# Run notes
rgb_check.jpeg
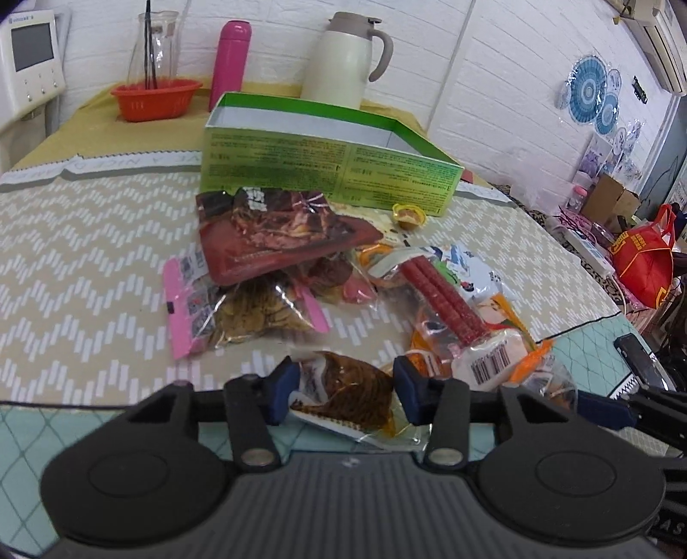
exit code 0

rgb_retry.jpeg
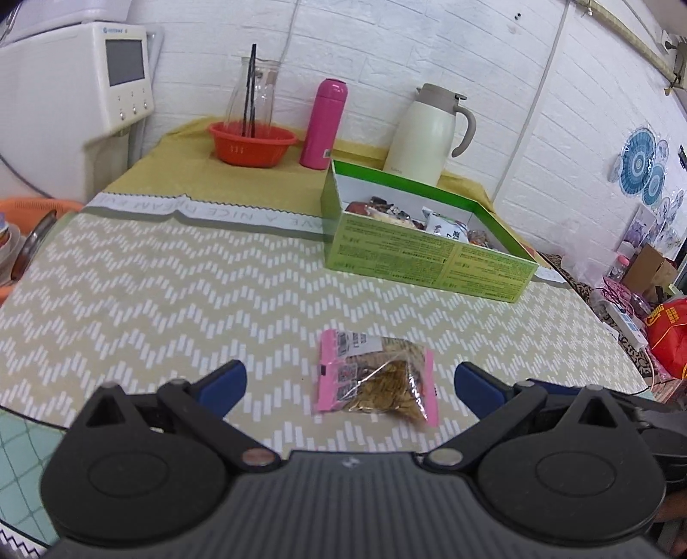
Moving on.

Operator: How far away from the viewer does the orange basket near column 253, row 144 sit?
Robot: 0.506 metres
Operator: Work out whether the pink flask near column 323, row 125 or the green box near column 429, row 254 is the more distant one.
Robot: The pink flask
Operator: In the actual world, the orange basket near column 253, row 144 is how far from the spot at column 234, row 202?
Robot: 0.160 metres
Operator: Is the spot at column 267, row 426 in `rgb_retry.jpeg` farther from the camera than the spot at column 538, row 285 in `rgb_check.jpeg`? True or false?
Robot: False
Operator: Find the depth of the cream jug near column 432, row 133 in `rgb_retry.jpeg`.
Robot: 0.618 metres
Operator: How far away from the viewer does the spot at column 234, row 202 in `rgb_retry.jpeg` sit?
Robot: 0.416 metres
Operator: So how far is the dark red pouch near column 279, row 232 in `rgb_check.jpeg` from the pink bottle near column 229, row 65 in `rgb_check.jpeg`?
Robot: 0.517 metres
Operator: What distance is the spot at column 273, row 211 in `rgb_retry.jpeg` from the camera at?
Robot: 0.426 metres
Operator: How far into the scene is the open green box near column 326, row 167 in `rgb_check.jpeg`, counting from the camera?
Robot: 0.293 metres
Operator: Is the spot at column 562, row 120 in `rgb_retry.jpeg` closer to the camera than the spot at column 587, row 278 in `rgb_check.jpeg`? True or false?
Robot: False
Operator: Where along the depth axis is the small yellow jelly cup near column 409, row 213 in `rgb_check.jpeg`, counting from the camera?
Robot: 0.318 metres
